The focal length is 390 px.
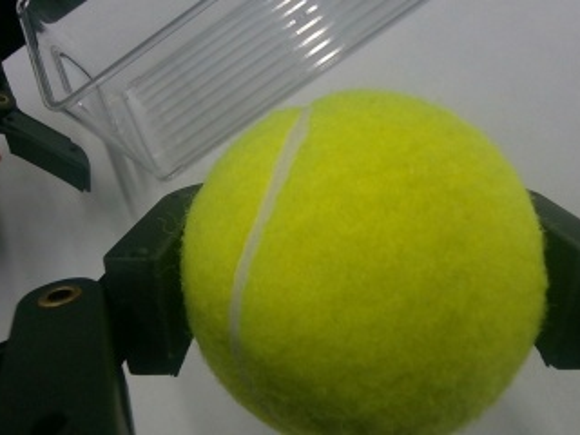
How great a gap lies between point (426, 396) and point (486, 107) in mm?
163

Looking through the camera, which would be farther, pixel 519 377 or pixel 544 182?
pixel 544 182

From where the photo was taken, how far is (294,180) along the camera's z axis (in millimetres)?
61

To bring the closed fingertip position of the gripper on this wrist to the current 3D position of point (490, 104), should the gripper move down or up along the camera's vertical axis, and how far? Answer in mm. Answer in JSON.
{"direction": "up", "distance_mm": 63}

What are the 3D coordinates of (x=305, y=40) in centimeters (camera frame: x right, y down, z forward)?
(1.0, -10.7, 23.8)

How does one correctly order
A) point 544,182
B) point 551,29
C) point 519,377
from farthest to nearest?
point 551,29 → point 544,182 → point 519,377

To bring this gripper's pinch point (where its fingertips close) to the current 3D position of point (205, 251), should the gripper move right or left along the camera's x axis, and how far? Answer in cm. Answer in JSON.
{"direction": "left", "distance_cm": 3.1}

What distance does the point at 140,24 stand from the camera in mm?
292

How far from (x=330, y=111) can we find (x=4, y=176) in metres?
0.308

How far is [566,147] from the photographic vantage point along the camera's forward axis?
0.526ft

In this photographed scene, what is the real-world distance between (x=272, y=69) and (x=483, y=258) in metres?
0.207

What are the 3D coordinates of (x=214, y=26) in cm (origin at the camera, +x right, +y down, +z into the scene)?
(-5.1, -13.1, 27.3)

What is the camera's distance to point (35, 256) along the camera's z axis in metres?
0.251

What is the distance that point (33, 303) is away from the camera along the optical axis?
0.071 metres

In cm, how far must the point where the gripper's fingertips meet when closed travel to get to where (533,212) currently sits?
5.1

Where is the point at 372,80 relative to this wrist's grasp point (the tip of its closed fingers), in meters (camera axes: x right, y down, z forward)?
(0.028, -0.083, 0.100)

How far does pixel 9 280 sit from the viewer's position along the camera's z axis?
0.824 ft

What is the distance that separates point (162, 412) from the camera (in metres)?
0.180

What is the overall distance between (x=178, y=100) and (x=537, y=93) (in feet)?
0.666

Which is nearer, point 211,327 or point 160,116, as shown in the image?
point 211,327

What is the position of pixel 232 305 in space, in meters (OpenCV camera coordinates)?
(-0.009, 0.013, 0.061)

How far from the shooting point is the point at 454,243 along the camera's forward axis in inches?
2.28

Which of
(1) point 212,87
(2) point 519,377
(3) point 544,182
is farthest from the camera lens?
(1) point 212,87

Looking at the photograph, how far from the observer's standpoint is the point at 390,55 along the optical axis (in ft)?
0.702

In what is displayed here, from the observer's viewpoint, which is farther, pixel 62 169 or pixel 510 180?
pixel 62 169

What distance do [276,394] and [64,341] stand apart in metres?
0.033
